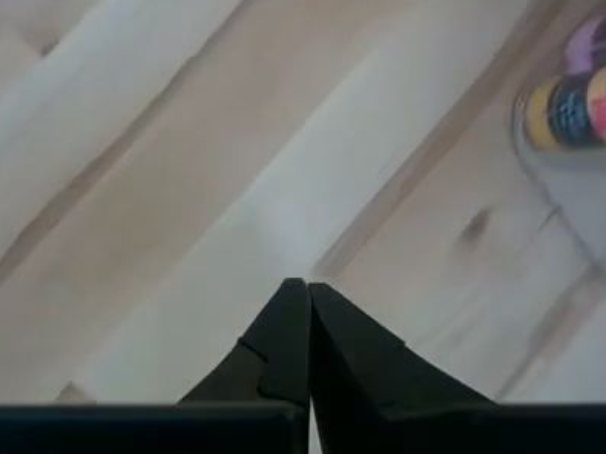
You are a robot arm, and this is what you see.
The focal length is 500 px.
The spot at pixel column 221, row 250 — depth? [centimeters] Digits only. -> 19.9
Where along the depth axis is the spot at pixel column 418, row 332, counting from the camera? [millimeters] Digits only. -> 234
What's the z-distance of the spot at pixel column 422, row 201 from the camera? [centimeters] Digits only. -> 22.7
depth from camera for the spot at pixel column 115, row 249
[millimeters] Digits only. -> 186
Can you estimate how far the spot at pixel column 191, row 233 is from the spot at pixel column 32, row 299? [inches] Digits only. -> 2.5
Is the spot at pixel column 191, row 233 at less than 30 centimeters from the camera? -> Yes
